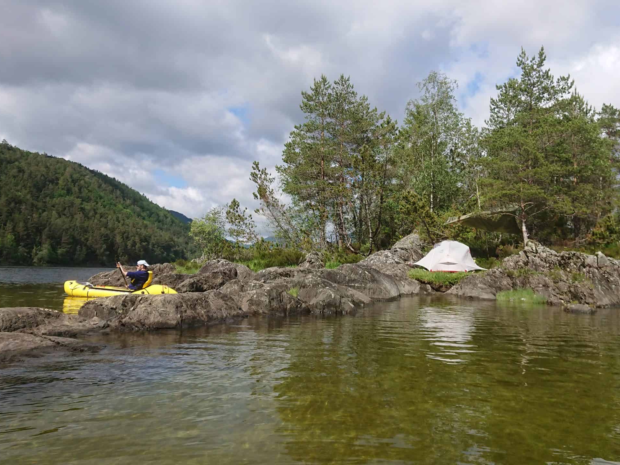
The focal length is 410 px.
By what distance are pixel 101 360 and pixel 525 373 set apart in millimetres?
7717

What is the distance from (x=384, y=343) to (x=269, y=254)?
78.3 ft

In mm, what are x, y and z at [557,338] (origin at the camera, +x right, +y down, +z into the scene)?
(6479, 2760, 10379)

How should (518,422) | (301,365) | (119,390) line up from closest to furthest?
(518,422), (119,390), (301,365)

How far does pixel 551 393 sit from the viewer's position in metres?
5.77

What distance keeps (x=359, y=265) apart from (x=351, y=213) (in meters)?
15.8

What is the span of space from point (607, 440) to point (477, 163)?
32.8m

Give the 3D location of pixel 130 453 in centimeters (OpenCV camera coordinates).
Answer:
(-169, 210, 404)

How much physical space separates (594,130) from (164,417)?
131 feet

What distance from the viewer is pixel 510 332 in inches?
437

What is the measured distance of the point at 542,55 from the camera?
119 feet

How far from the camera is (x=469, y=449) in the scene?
13.1 feet

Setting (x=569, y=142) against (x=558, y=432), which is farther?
(x=569, y=142)

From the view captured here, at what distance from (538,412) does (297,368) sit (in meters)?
3.86

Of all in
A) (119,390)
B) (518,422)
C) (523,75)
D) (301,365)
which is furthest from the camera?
(523,75)

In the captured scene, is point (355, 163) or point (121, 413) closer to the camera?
point (121, 413)

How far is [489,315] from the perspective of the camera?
14.8 meters

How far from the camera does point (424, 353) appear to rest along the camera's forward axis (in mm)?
8491

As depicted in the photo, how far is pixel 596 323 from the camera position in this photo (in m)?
13.0

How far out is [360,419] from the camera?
4.88 m

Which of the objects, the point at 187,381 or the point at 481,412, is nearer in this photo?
the point at 481,412

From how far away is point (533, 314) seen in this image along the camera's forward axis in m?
15.2

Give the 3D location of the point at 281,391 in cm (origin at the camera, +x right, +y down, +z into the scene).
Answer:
(-40, 230, 601)
